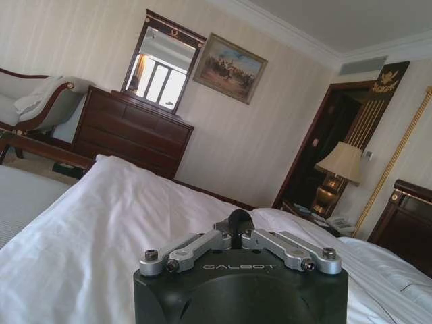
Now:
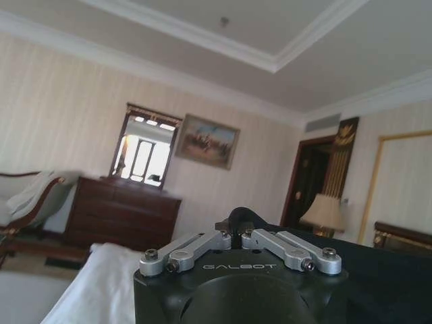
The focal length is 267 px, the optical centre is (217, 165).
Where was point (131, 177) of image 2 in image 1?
[144, 98]
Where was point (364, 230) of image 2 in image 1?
[382, 186]
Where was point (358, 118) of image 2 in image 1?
[407, 63]
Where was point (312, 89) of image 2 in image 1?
[362, 21]
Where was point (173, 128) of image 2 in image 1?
[194, 49]
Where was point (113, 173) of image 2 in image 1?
[126, 88]
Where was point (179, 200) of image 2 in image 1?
[192, 128]
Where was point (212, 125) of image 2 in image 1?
[237, 52]
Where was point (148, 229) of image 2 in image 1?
[156, 152]
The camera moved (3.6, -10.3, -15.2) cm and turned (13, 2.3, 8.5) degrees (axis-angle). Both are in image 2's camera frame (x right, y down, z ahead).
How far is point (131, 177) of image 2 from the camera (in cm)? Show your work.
Match in image 1: (144, 98)
Lens distortion: small
Without the rotation = (144, 98) rotated by (-13, -2.3, -8.5) degrees = (130, 171)
Disparity in y = 171 - 177 = -6 px, too small to triangulate
Depth by eye ~ 341.4 cm
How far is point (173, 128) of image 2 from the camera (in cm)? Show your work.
Match in image 1: (194, 49)
Lens distortion: small
Without the rotation = (194, 49) rotated by (-13, -2.3, -8.5) degrees = (173, 120)
Disparity in y = 120 - 128 = -8 px, too small to triangulate
Depth by eye ~ 354.0 cm
